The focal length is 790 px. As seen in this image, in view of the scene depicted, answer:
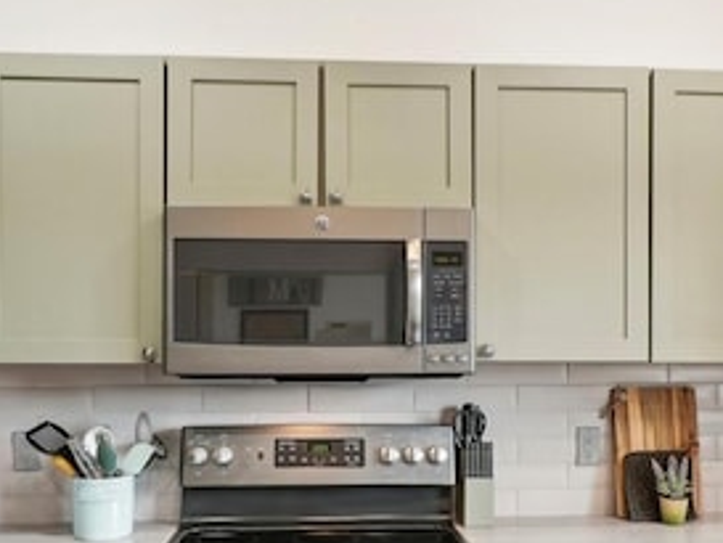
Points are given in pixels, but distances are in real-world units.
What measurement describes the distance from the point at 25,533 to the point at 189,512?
0.44 metres

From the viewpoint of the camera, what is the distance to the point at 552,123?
2.15m

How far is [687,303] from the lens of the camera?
2.12 meters

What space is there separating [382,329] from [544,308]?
1.45 feet

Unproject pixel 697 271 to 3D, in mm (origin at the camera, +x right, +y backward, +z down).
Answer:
(903, -2137, 8)

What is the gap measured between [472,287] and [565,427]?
0.65 m

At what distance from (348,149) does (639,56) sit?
100 centimetres

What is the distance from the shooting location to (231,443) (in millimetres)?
2210

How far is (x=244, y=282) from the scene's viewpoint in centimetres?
201

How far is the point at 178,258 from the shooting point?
2.01m

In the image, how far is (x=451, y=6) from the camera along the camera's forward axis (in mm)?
2477

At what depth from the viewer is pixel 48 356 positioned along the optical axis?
203 cm

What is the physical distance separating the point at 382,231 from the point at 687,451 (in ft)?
3.87

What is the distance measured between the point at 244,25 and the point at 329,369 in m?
1.08

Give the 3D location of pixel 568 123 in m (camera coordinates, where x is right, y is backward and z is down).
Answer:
(0.54, -2.15, -0.38)

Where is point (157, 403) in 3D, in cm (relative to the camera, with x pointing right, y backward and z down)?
(-60, -231, 40)

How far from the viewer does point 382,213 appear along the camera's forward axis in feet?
6.67

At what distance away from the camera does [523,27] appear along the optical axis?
2.48m
